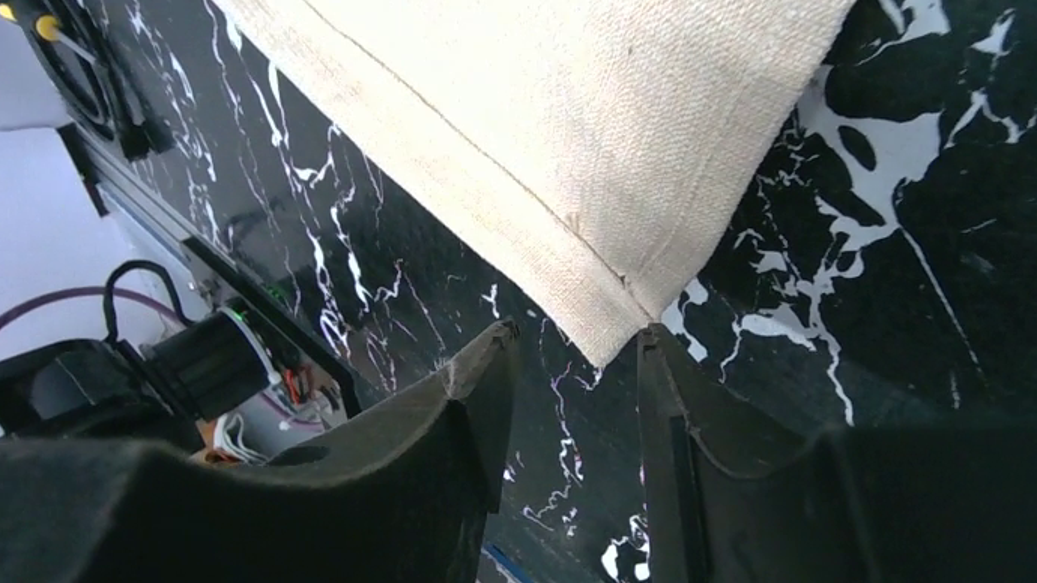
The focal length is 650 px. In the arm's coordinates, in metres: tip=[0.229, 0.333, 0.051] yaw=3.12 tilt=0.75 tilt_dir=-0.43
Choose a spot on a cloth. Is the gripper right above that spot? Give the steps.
Cloth: pixel (555, 48)
Going straight down, the gripper lands at: (646, 280)
Error right in the picture ≈ -0.029 m
Error up in the picture ≈ 0.053 m
Picture right, in the arm's axes = (cos(yaw), sin(yaw)) = (cos(3.12), sin(3.12)) = (-1.000, 0.022)
Picture up, in the arm's axes = (-sin(yaw), cos(yaw)) = (-0.022, -1.000)
Move = error right × picture right + error up × picture up = -0.029 × (-1.000, 0.022) + 0.053 × (-0.022, -1.000) = (0.028, -0.054) m
Goal = tip + move = (0.229, 0.333) + (0.028, -0.054) = (0.257, 0.279) m
Distance to move = √(0.028² + (-0.054)²) = 0.061 m
Lined up (within 0.02 m)? 0.061 ≥ 0.02, so no
